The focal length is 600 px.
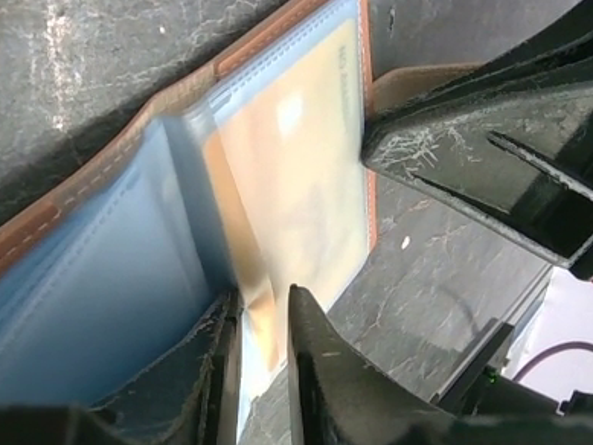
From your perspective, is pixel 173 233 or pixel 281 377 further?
pixel 281 377

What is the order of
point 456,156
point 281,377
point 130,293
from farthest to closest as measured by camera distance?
point 281,377
point 456,156
point 130,293

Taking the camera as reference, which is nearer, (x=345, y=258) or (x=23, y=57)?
(x=23, y=57)

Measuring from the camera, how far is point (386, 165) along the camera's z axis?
6.64 inches

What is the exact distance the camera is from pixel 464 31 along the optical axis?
9.08 inches

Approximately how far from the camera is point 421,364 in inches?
13.87

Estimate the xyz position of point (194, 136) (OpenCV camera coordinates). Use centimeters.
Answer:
(-1.9, -1.6, 11.2)

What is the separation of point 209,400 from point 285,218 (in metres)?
0.07

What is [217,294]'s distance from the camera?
13.8 cm

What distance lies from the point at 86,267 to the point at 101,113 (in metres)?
0.03

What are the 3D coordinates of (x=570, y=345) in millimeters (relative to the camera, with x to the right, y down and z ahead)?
(334, 150, 739)

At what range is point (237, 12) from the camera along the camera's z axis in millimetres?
122

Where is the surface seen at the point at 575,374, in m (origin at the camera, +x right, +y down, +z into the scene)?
(0.345, 0.188, 0.749)

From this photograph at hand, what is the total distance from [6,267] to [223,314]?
0.150 ft

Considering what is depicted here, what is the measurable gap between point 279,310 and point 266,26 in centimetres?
7.3

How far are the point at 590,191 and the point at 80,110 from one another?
15.0 cm

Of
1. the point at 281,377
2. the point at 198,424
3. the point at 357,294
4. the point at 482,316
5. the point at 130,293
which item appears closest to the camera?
the point at 198,424

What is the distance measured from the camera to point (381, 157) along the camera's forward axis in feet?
0.55

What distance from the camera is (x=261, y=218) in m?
0.14

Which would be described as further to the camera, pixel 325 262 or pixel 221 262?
pixel 325 262

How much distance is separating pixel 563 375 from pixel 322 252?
0.70 meters

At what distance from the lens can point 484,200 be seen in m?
0.19

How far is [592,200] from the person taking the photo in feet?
0.60
